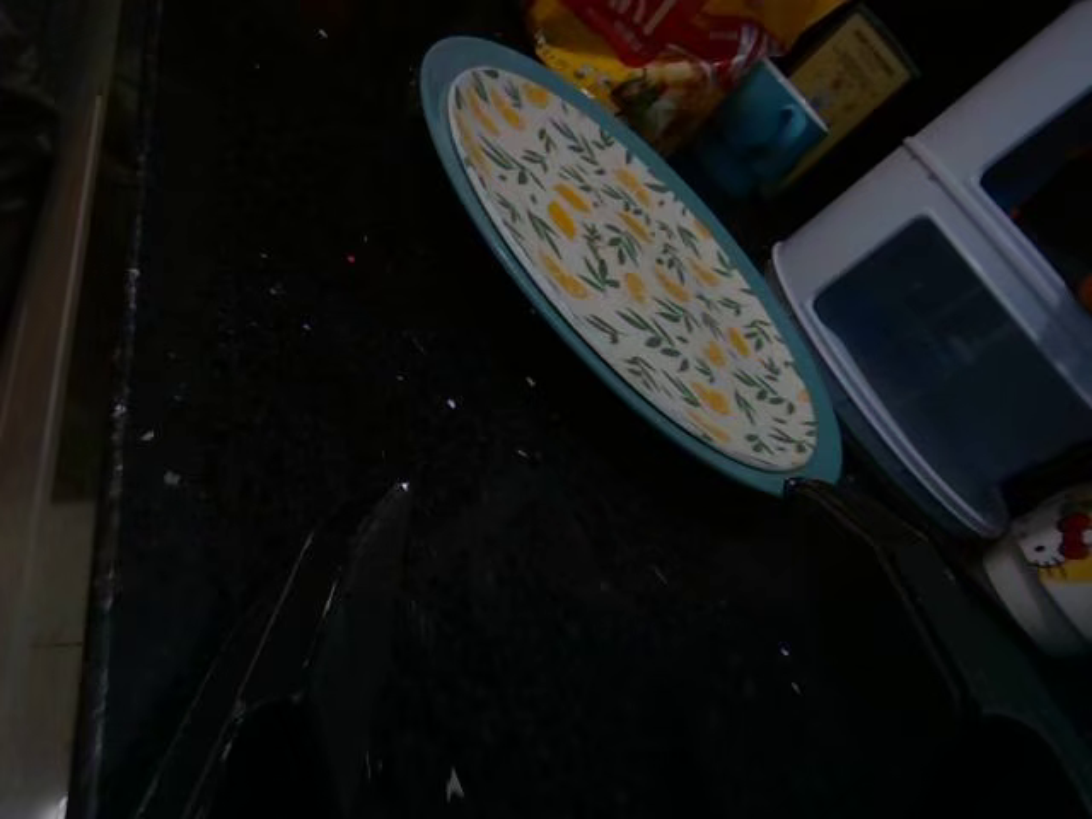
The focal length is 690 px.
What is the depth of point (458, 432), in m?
0.160
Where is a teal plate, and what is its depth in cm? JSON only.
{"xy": [446, 67], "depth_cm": 23.7}
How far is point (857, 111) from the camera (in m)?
0.553
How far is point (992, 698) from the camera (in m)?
0.064
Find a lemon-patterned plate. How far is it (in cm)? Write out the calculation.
Pixel: (632, 260)
Edges: (445, 67), (815, 454)
Span in the image = √((815 - 445)² + (454 - 67)²) = 535 px
Actual span ≈ 19.7 cm
Depth = focal length × actual span / span in the image = 690 × 19.7 / 535 = 25.4 cm
